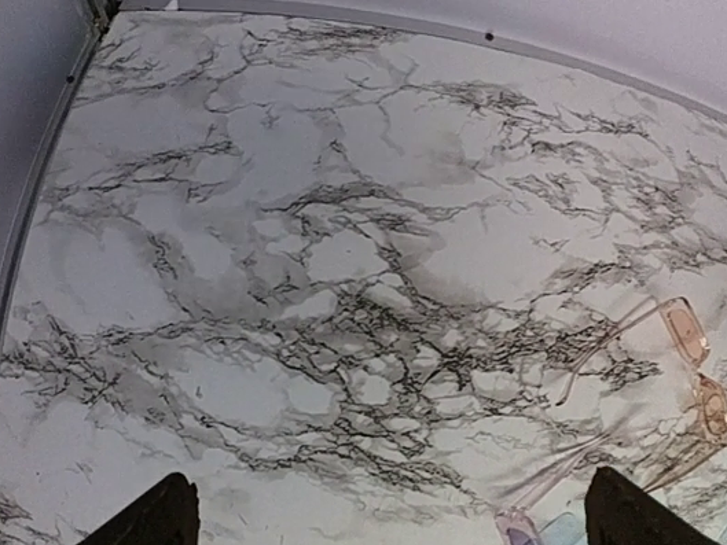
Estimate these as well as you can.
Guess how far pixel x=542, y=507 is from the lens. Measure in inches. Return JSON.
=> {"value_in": 11.9}
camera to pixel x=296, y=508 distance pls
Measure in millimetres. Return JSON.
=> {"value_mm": 286}
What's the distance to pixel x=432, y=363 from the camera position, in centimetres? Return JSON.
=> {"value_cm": 32.6}
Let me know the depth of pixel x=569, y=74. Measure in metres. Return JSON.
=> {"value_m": 0.431}
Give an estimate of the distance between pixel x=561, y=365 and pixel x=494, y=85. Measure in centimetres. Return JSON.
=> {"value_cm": 26.6}
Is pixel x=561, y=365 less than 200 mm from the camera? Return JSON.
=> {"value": false}
